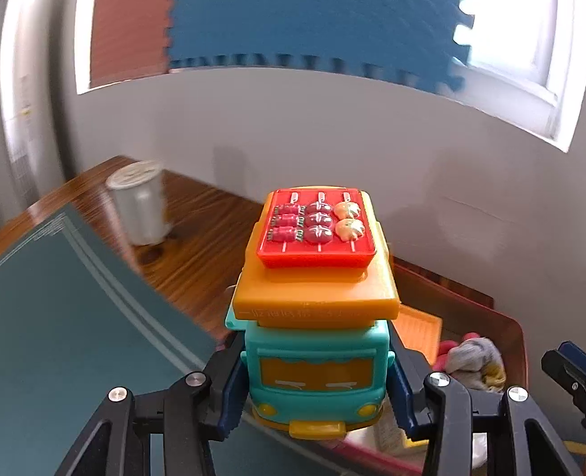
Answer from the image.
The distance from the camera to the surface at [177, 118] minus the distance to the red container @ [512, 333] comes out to 10.5 inches.
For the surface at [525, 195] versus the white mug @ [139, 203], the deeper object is the white mug @ [139, 203].
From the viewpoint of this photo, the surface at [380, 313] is 2.8 inches away.
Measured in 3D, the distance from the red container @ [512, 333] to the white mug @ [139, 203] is 17.7 inches.
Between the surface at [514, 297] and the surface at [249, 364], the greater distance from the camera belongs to the surface at [514, 297].
